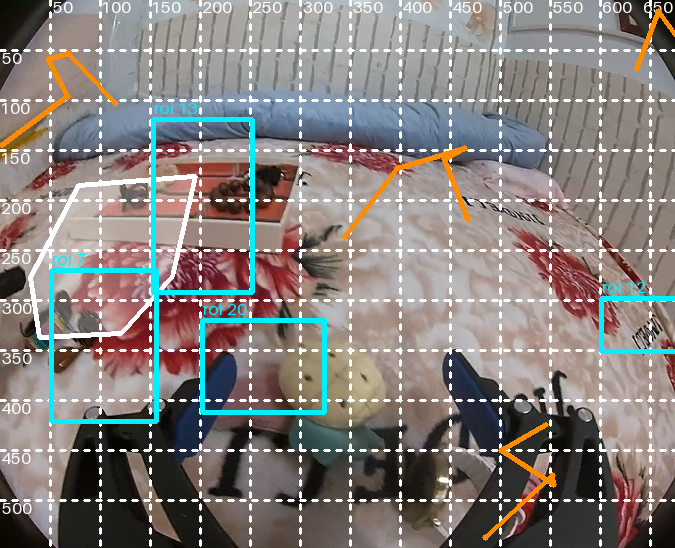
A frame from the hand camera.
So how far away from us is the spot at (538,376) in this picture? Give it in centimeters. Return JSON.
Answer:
{"result_cm": 16.5}
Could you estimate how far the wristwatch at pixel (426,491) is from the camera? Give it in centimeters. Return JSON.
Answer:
{"result_cm": 8.7}
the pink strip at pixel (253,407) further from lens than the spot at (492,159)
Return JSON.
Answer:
{"result": false}
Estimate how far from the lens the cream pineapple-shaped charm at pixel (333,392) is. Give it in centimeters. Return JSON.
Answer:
{"result_cm": 11.7}
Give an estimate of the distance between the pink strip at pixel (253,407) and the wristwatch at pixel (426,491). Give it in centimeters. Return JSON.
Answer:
{"result_cm": 10.1}
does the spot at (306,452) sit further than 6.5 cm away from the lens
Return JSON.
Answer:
{"result": true}
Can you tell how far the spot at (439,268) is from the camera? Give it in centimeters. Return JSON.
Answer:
{"result_cm": 26.8}
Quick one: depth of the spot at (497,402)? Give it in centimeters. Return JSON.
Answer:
{"result_cm": 6.8}
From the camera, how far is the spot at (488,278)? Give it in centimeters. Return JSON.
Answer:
{"result_cm": 26.7}
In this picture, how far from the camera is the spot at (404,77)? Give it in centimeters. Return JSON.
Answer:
{"result_cm": 89.9}
